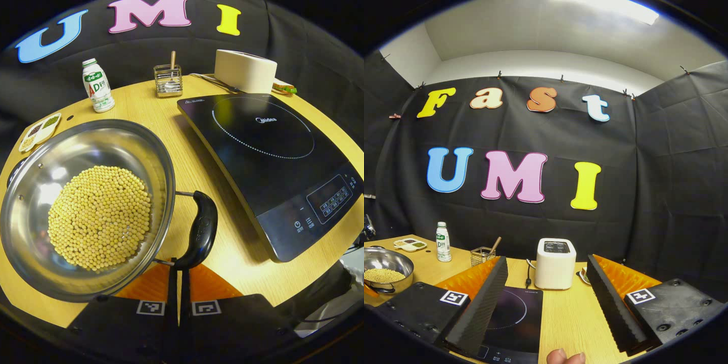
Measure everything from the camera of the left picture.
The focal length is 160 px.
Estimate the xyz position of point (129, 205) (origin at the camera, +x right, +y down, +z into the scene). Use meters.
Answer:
(-0.069, 0.036, 0.202)

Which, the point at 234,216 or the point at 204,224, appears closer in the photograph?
the point at 204,224

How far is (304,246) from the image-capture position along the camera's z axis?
12.2cm

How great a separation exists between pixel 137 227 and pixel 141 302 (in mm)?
129

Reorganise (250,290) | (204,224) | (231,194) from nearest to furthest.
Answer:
1. (204,224)
2. (250,290)
3. (231,194)

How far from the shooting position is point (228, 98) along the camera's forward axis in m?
0.29

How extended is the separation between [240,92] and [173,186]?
1.456 feet

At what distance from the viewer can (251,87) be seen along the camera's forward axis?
0.37 metres

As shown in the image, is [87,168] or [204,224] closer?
[204,224]

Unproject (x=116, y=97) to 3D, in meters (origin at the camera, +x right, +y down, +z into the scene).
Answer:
(-0.218, -0.325, 0.443)

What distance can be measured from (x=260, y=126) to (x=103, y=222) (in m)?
0.29

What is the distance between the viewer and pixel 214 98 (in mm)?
288

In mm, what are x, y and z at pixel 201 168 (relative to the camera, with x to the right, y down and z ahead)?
(31, -24, 249)

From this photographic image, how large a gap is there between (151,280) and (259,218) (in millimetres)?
121

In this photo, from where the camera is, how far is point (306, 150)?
19.9 centimetres

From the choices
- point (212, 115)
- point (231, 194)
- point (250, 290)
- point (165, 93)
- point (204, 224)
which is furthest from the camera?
point (165, 93)

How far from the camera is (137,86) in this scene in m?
0.49

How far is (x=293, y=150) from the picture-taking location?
7.85 inches

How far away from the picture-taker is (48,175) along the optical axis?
0.21 metres

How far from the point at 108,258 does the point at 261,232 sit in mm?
178

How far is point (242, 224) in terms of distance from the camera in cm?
19.3

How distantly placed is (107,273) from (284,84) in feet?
2.50

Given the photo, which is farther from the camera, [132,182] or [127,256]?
[132,182]
